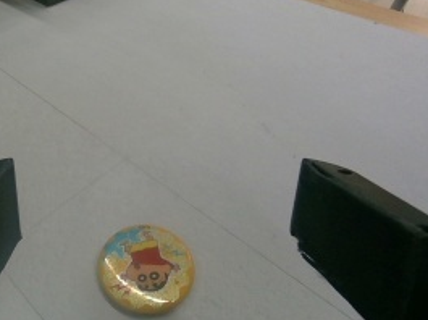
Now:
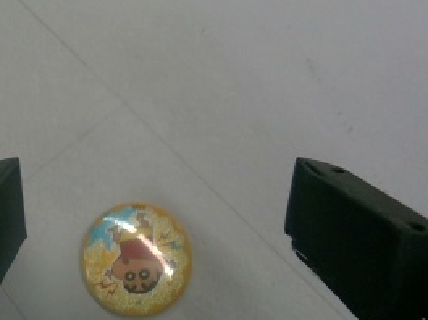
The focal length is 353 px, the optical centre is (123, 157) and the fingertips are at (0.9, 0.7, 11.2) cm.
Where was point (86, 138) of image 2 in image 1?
[96, 183]
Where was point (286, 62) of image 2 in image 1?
[246, 126]
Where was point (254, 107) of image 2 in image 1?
[227, 156]
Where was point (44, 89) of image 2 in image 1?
[61, 152]
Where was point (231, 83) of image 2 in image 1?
[207, 141]
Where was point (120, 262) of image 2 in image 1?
[132, 268]
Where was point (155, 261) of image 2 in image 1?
[162, 265]
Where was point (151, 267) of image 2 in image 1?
[159, 270]
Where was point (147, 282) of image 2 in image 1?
[158, 281]
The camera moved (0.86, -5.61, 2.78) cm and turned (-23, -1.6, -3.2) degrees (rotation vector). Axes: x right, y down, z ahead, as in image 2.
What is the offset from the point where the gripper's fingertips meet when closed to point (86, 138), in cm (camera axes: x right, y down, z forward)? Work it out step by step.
Match in image 1: (96, 183)
Lens distortion: small
Without the rotation = (96, 183) rotated by (23, 1.6, 3.2) degrees = (108, 36)
Disparity in y = 36 - 138 = -102 px
Pixels from centre = 36 - 157 = -121 px
Depth = (focal length · move down - pixels from centre · move ahead) / disparity = (353 · (-5.61) - (-121) · 2.78) / (-102) = (-1980.33 - (-336.38)) / (-102) = -1643.95 / (-102) = 16.1 cm
Right of the camera = (x - centre x) · depth / focal length = (86 - 123) · 16.1 / 353 = -1.7 cm
Down from the camera = (y - centre y) · depth / focal length = (138 - 157) · 16.1 / 353 = -0.9 cm
From the fingertips = (right, down, depth) - fingertips = (-1.7, -0.9, 16.1) - (0.9, 0.7, 11.2) = (-2.6, -1.6, 4.9) cm
Is that point where the fingertips would close? no
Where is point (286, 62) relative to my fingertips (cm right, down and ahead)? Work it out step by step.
Match in image 1: (246, 126)
Lens distortion: small
Without the rotation = (246, 126) rotated by (23, 1.6, 3.2) degrees = (280, -23)
Disparity in y = -23 - 62 = -85 px
Pixels from centre = -23 - 157 = -180 px
Depth = (focal length · move down - pixels from centre · move ahead) / disparity = (353 · (-5.61) - (-180) · 2.78) / (-85) = (-1980.33 - (-500.4)) / (-85) = -1479.93 / (-85) = 17.4 cm
Right of the camera = (x - centre x) · depth / focal length = (286 - 123) · 17.4 / 353 = 8.0 cm
Down from the camera = (y - centre y) · depth / focal length = (62 - 157) · 17.4 / 353 = -4.7 cm
From the fingertips = (right, down, depth) - fingertips = (8.0, -4.7, 17.4) - (0.9, 0.7, 11.2) = (7.1, -5.4, 6.2) cm
Is that point where the fingertips would close? no
